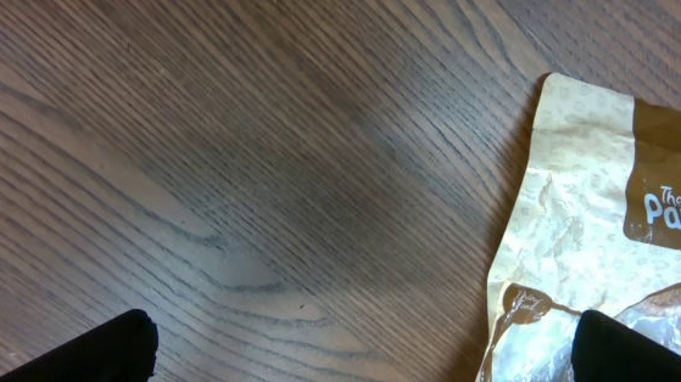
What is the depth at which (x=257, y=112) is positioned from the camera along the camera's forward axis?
18.2cm

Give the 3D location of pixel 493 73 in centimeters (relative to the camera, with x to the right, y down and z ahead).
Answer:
(6.9, -5.3, 17.5)

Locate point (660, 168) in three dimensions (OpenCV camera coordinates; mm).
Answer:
(154, -11, 181)

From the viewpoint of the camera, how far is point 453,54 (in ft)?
0.571

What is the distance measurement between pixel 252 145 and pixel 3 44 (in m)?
0.115

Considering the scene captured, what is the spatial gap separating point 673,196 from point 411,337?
148mm

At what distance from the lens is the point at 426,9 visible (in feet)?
0.558

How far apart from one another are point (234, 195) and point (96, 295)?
0.298 feet

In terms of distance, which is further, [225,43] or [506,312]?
[506,312]

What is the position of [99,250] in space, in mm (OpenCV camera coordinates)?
(-119, 29, 200)

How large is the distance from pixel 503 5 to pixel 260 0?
0.106m

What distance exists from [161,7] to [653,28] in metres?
0.217

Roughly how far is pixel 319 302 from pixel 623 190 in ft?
0.525

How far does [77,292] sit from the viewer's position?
206 millimetres

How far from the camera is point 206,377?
216 mm

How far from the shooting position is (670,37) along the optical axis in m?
0.170

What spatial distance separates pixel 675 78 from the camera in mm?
174

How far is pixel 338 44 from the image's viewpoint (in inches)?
6.86

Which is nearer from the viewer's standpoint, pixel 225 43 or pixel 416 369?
pixel 225 43

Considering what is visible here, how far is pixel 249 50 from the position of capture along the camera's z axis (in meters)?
0.176

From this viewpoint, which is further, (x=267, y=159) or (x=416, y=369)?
(x=416, y=369)
